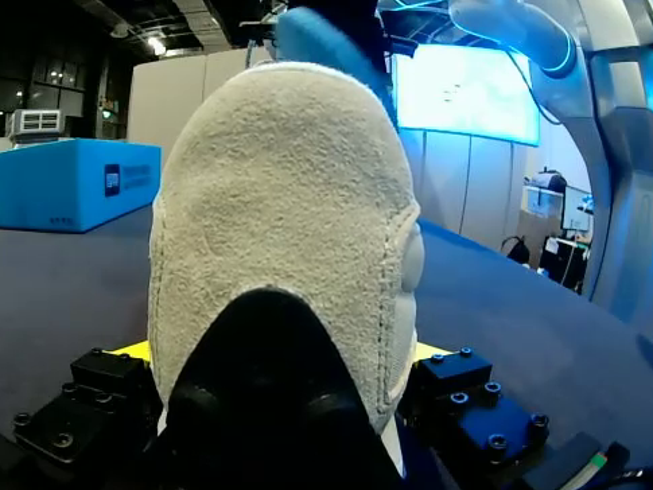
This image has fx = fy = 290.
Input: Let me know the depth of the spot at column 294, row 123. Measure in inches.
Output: 2.3 in
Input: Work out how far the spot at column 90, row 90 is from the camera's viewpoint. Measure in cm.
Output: 374.4 cm
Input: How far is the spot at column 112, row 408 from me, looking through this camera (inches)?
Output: 1.8 in
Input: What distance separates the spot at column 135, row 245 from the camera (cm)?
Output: 28.9 cm
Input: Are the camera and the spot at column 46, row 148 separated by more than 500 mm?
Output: no
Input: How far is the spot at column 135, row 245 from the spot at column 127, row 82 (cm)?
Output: 660.0 cm
